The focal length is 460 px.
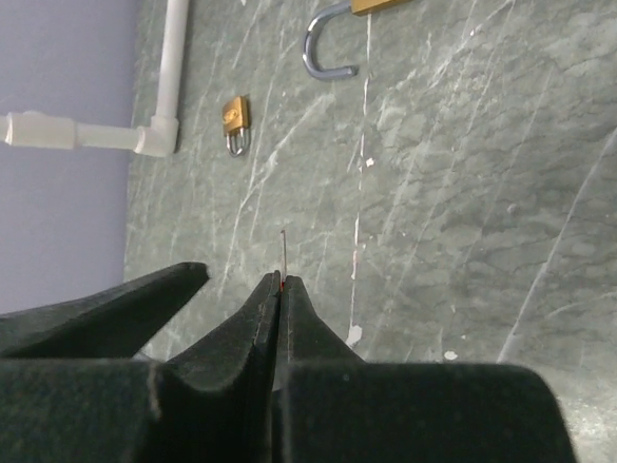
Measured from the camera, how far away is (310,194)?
38.1 centimetres

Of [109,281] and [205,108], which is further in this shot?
[109,281]

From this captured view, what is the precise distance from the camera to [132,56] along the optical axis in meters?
0.73

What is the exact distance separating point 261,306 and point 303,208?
280mm

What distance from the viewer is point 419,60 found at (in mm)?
301

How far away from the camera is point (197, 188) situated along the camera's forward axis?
1.761 feet

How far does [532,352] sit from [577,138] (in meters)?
0.11

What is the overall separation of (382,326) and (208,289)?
253mm

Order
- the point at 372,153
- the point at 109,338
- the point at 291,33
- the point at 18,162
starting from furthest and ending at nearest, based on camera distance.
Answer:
the point at 18,162 > the point at 291,33 > the point at 372,153 > the point at 109,338

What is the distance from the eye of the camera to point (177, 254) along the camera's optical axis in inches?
22.61

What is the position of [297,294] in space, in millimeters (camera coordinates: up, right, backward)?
(-17, -3, -121)

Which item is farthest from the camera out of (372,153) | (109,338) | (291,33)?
(291,33)

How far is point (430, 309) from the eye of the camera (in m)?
0.29

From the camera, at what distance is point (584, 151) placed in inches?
8.88

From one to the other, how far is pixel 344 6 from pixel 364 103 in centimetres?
8.1

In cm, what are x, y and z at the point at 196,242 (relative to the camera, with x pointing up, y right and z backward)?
(-1.2, -13.2, -53.7)

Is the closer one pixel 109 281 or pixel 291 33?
pixel 291 33

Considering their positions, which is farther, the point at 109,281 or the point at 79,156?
the point at 109,281

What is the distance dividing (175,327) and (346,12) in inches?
16.46

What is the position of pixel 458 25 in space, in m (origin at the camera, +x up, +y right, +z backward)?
(0.126, 0.092, -0.280)

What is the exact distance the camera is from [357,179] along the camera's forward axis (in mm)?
342

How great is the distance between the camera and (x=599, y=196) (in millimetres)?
220
